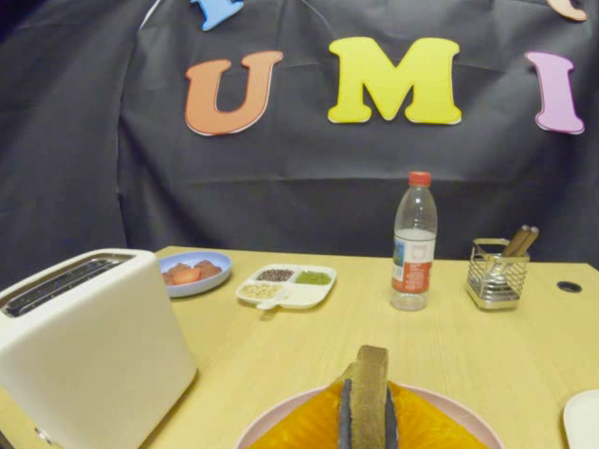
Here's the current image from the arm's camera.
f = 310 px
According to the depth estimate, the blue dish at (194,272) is 58.0 cm from the camera.
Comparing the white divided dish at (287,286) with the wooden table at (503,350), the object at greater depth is the white divided dish.
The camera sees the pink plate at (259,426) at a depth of 19.5 cm.
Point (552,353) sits 26.1 cm from the camera.
